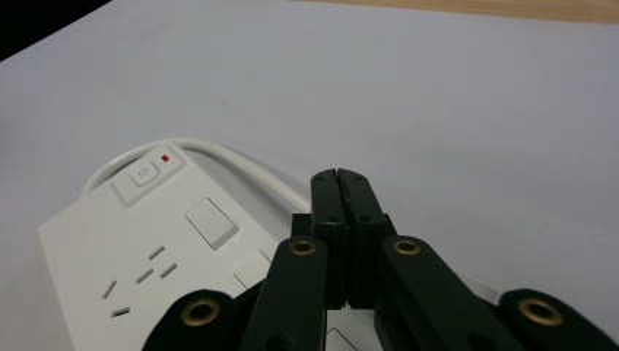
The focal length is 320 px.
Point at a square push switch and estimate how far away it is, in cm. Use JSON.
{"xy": [213, 225], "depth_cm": 14.5}
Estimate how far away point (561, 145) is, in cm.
16.8
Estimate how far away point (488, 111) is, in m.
0.194
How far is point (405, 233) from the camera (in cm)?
15.3
